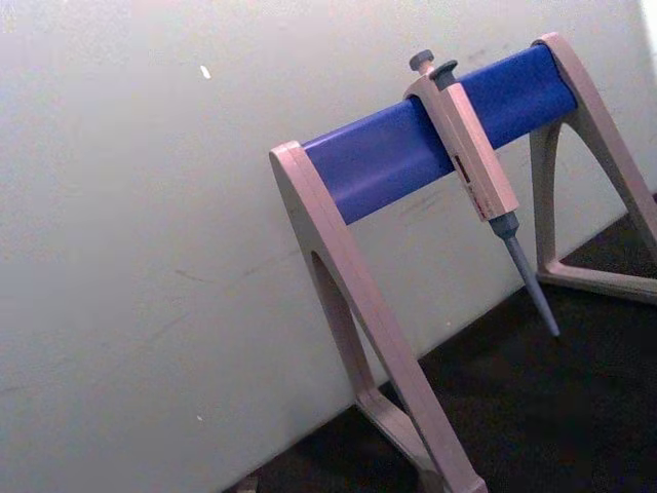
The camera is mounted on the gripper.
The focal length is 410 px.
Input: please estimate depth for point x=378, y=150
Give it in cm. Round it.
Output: approx. 21 cm
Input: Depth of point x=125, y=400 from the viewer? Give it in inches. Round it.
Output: approx. 15 in
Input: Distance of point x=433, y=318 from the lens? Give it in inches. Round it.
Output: approx. 17 in
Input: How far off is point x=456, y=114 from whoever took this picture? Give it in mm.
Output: approx. 209 mm
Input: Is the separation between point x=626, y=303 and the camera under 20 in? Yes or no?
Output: yes
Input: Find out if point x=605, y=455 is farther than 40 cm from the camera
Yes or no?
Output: no
